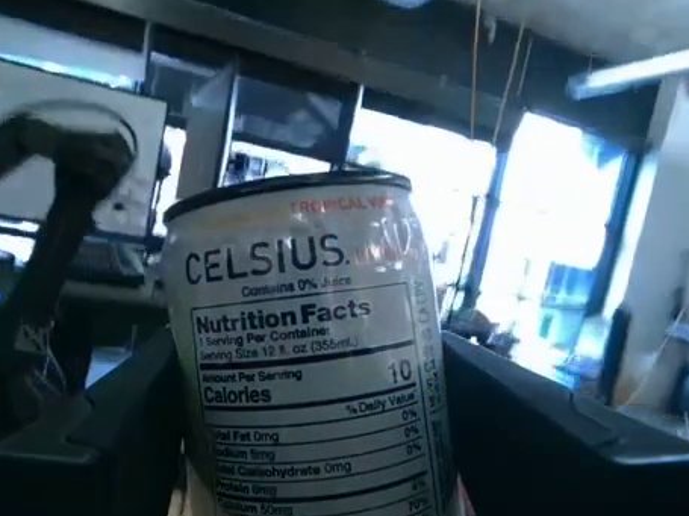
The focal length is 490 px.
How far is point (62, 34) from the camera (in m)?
2.96
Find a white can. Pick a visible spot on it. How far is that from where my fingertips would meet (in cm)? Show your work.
Where the fingertips would meet: at (322, 350), depth ≈ 10.9 cm
White can: at (297, 256), depth ≈ 8.0 cm
Ahead = object depth − fingertip depth = 8.0 − 10.9 = -2.9 cm
Right of the fingertips ≈ -0.7 cm
Down from the fingertips ≈ -2.0 cm
Distance = √(ahead² + right² + down²) = √((-2.9)² + (-0.7)² + (-2.0)²) = 3.6 cm
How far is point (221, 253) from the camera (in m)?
0.08
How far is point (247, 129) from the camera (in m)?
3.37
